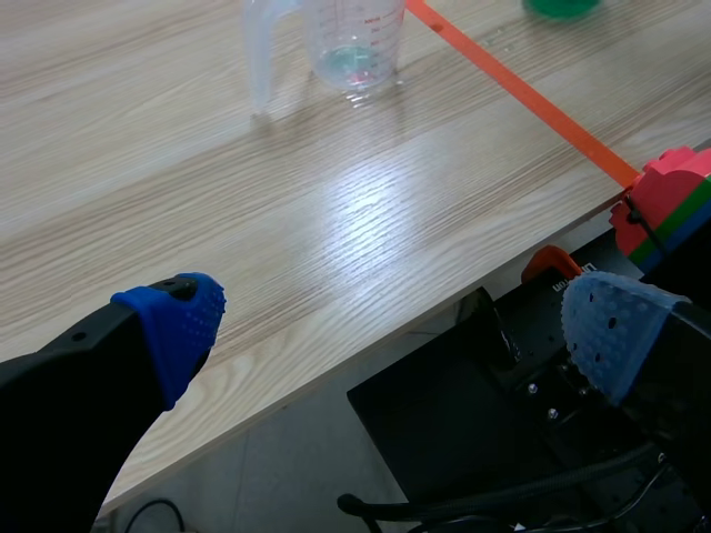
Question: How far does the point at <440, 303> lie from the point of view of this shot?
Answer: 27.2 centimeters

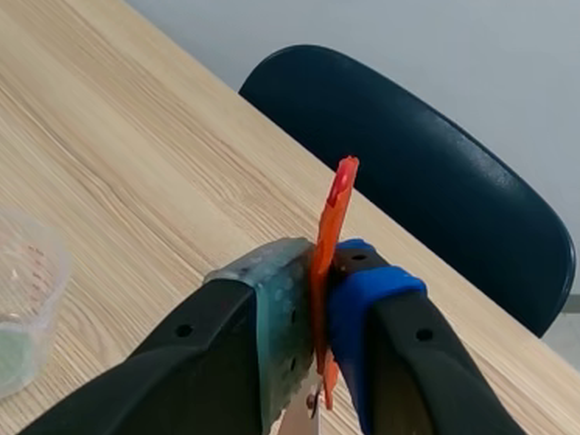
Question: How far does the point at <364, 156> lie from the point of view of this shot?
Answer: 68.1 centimeters

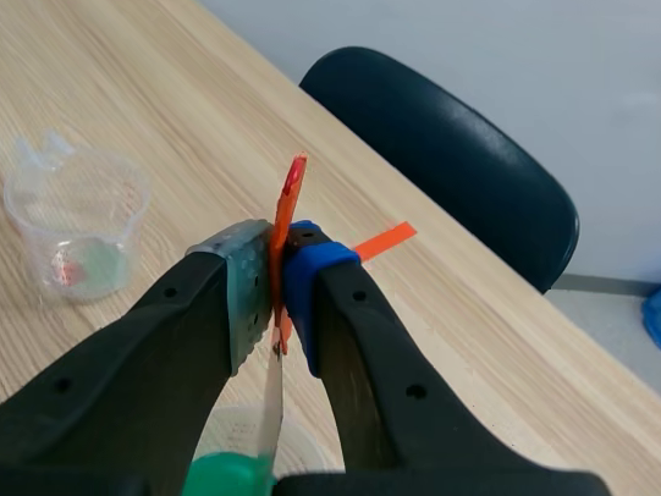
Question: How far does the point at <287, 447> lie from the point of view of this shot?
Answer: 34.3 centimeters

